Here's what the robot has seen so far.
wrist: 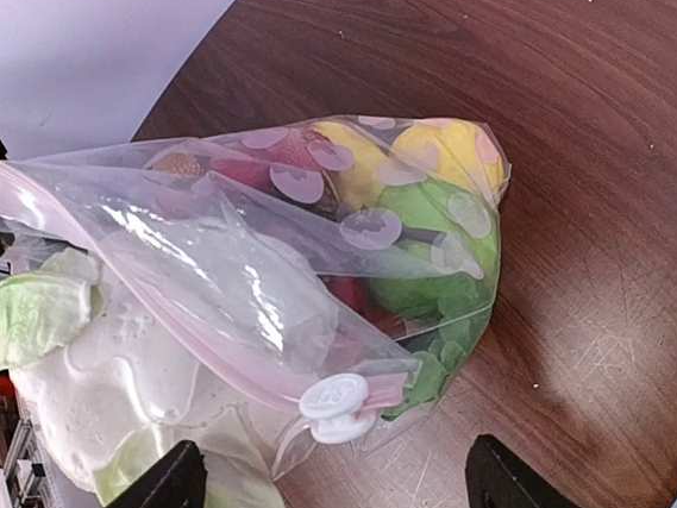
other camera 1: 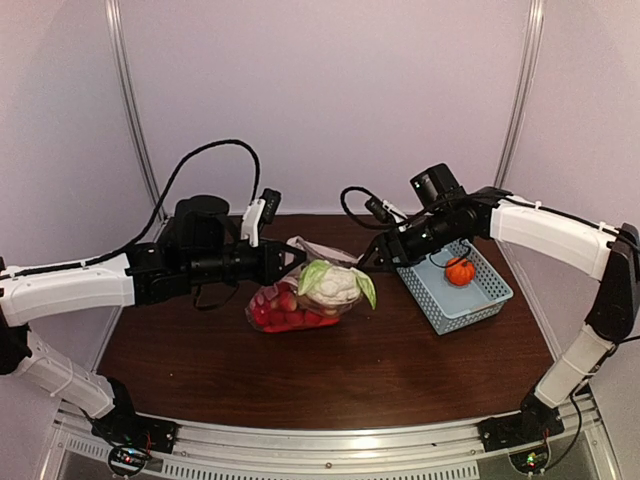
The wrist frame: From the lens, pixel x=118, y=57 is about 54 centimetres away.
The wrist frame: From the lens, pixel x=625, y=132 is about 24 centimetres away.
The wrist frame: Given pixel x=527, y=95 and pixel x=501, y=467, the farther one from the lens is pixel x=527, y=95.
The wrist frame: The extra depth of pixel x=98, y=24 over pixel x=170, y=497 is 41 centimetres.
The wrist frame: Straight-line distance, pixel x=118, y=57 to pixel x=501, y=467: 71 centimetres.
